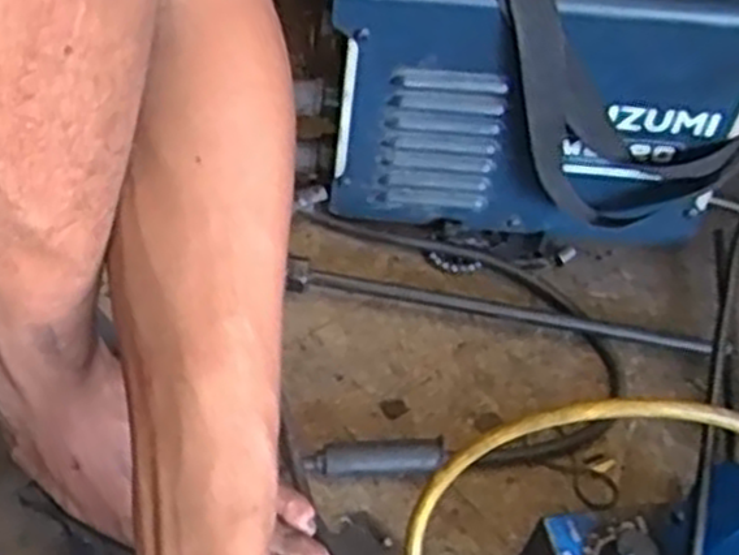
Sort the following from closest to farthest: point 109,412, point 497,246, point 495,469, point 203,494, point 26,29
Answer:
point 26,29 → point 203,494 → point 109,412 → point 495,469 → point 497,246

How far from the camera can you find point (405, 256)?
660mm

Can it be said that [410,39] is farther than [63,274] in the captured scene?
Yes

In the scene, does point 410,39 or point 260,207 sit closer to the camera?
point 260,207

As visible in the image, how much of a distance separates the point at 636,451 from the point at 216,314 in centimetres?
32.9

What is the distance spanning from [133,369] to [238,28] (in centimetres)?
12.4

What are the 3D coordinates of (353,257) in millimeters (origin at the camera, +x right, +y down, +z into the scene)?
(-13, -12, 652)

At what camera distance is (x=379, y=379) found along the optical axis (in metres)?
0.591

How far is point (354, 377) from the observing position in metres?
0.586

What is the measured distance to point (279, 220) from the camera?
0.344 metres

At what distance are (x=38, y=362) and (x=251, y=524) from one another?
5.17 inches

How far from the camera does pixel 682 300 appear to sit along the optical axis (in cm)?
67.6

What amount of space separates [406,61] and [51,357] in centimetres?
29.7

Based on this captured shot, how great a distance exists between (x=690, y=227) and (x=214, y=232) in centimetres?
43.2

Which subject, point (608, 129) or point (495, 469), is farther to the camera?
point (608, 129)

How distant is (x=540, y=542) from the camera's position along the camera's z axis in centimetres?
48.2

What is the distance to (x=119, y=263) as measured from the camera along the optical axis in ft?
1.123

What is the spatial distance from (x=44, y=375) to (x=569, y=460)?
30.6 centimetres

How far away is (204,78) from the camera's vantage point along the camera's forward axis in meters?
0.337

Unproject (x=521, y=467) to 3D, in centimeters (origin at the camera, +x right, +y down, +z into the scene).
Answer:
(8.3, 10.7, 55.4)

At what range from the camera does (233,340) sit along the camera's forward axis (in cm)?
32.8

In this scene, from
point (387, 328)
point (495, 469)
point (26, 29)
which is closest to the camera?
point (26, 29)

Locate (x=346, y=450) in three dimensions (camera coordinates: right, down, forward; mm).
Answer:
(-14, 95, 528)
